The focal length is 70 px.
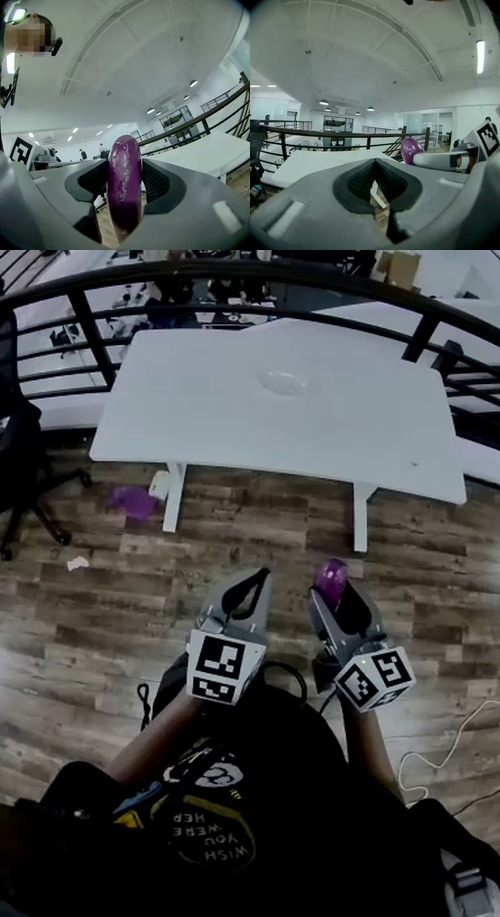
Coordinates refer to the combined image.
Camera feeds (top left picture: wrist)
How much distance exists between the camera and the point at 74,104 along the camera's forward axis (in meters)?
2.717

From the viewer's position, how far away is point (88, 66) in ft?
6.715

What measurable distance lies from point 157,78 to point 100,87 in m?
3.437

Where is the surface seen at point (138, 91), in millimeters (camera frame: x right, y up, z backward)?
(920, 2255, -4575)

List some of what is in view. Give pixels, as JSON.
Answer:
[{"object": "purple eggplant", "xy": [124, 186]}]

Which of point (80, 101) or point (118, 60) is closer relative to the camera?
point (118, 60)

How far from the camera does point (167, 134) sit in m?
1.056

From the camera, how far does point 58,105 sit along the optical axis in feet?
7.278

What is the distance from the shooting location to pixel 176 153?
792 millimetres

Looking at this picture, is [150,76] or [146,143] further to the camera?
[150,76]

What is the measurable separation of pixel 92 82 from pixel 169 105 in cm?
711.4

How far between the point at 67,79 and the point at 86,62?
84.8cm

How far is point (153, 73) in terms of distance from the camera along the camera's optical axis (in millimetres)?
3423

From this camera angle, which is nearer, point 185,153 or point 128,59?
point 185,153

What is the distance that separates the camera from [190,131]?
24.734 ft

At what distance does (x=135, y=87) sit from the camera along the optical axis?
13.456 feet

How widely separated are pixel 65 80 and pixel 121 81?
2.462 meters

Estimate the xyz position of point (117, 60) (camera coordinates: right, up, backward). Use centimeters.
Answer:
(-30.9, 241.7, -221.3)
